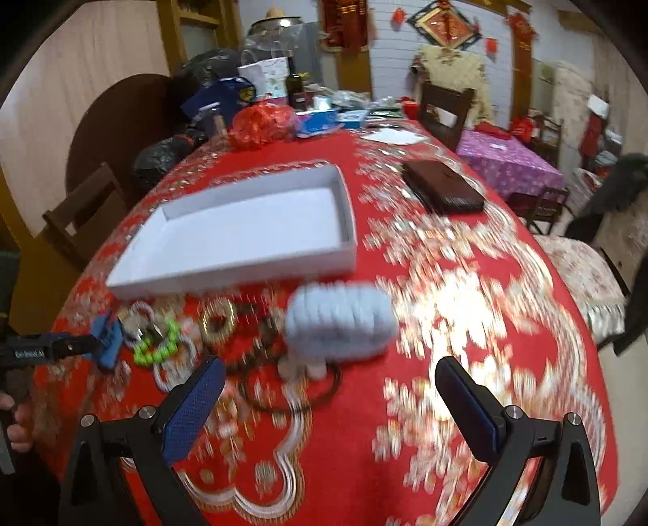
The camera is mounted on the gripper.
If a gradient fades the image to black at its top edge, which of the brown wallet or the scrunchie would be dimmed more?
The brown wallet
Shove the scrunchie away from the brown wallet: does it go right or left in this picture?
Left
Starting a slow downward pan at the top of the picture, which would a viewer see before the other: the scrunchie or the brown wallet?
The brown wallet
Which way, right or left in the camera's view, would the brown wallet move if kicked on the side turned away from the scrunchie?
Left
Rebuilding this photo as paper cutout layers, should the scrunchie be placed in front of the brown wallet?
Yes
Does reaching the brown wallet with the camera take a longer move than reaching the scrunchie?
Yes
